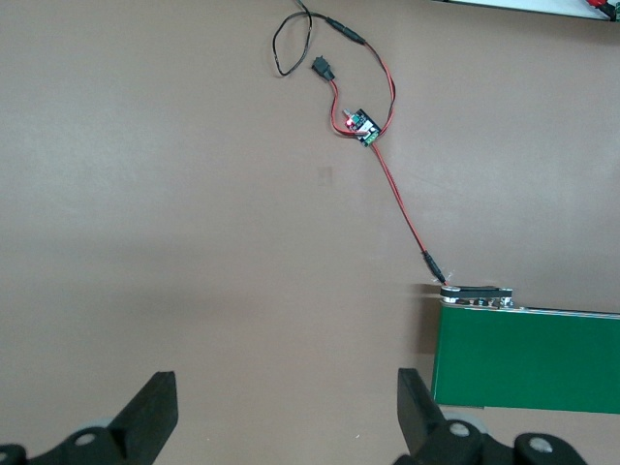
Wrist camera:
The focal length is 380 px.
Quick one: depth of point <182, 321> in meters? Reply in plain English. Relative to the camera, point <182, 321> sits at a depth of 0.603 m.
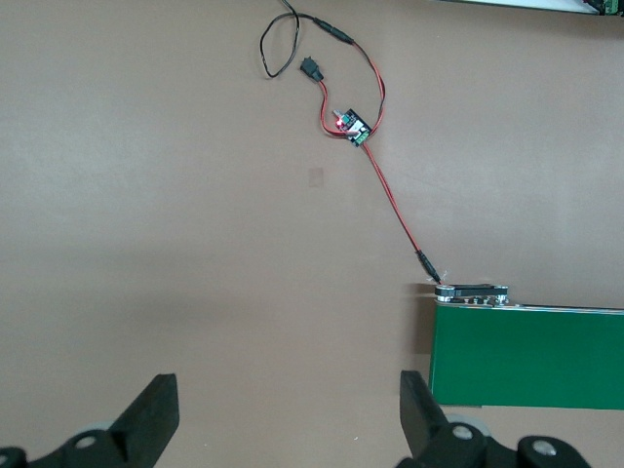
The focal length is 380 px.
Quick one: depth of point <253, 319> in meters? Reply in plain English. Relative to the camera, point <253, 319> sits at a depth of 0.607 m.
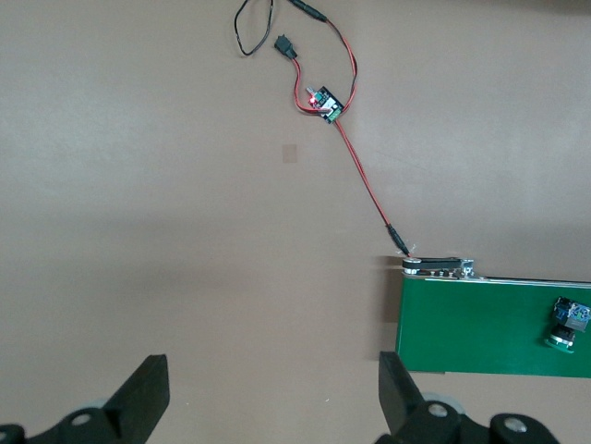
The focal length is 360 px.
Quick one: depth of point <266, 292> in meters? Reply in plain English. Relative to the camera, point <266, 292> sits at a depth of 0.611 m.
